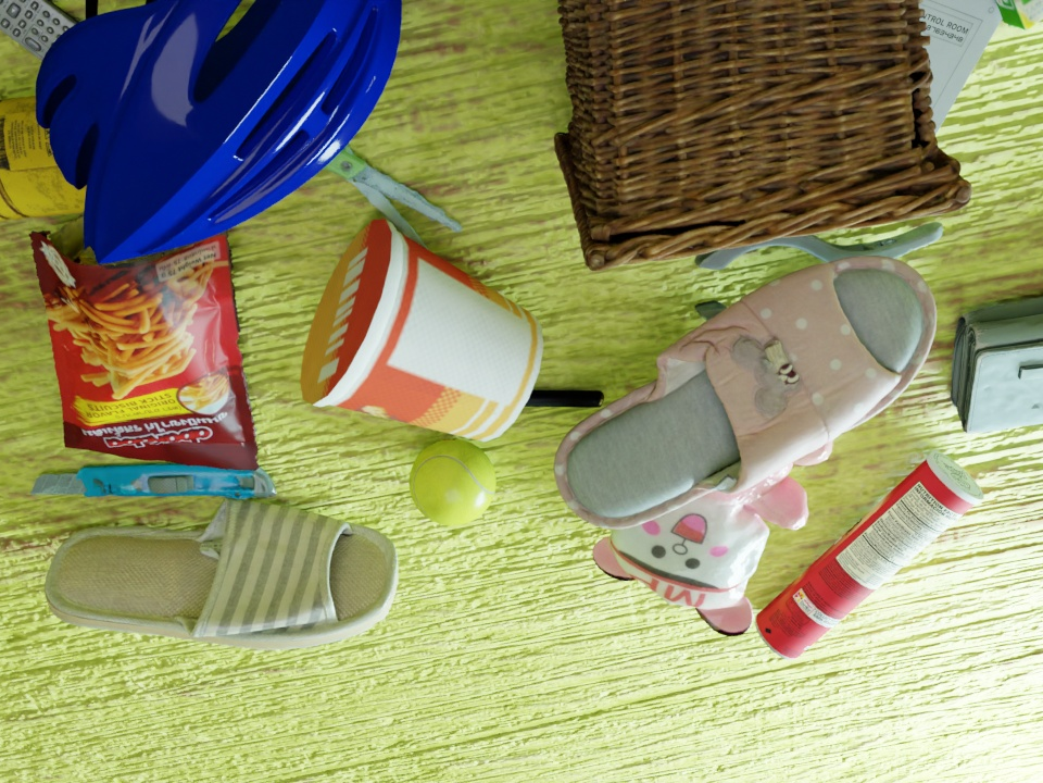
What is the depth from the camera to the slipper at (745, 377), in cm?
65.4
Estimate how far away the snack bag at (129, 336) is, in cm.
69.2
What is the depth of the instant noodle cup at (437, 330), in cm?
65.3
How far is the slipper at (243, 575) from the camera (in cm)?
76.8
